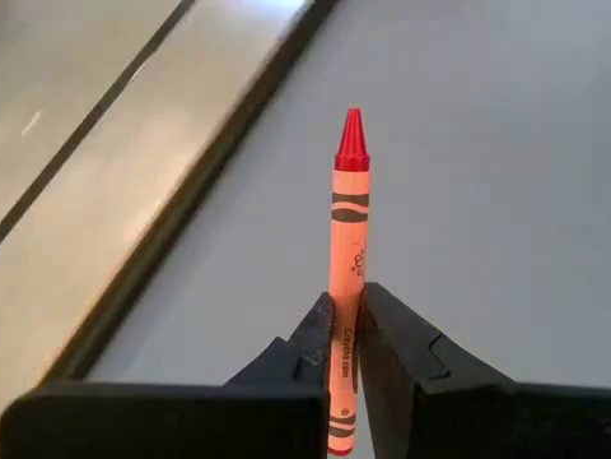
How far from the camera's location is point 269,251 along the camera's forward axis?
1.029 feet

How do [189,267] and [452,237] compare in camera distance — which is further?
[189,267]

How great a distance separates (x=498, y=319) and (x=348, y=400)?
20.7 cm

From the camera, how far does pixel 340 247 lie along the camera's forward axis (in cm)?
9.4

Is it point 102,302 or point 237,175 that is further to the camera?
point 237,175

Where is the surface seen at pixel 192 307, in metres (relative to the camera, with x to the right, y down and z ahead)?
(-0.084, 0.058, 0.304)

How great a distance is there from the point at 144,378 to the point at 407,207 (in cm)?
22.8

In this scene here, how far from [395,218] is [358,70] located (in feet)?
0.505

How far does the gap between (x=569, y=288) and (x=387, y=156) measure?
6.15 inches

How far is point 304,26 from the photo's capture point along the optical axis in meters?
0.397

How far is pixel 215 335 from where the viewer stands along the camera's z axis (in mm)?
292

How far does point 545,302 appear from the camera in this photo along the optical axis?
26.7 centimetres

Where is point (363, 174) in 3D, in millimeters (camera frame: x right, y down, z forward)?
(13, -12, 92)

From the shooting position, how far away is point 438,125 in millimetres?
338

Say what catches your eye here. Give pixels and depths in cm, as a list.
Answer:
- red crayon (344, 255): 9.4 cm

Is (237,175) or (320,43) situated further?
(320,43)

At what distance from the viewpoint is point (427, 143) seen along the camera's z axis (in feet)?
1.090

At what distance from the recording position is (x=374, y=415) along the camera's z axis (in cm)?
7.0
